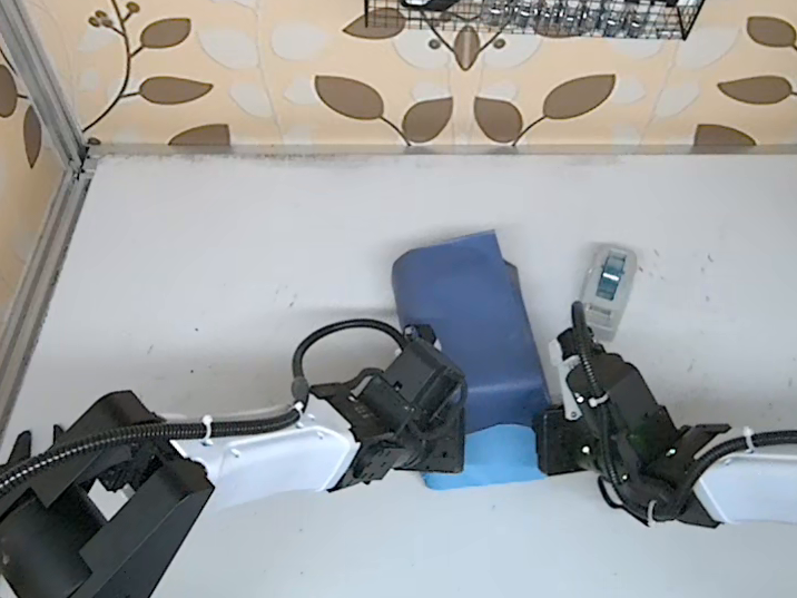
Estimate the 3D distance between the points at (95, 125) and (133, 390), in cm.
83.1
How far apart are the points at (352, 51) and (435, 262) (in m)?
0.325
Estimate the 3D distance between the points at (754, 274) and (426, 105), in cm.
50.9
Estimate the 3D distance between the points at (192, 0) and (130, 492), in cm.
73.0
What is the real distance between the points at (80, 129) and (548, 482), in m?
0.860
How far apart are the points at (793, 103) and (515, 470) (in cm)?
68.7
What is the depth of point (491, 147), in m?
1.259
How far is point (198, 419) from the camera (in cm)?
51.6
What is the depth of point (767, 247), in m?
1.109
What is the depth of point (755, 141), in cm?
125.6
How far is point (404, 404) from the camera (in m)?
0.709
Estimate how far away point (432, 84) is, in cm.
116.6
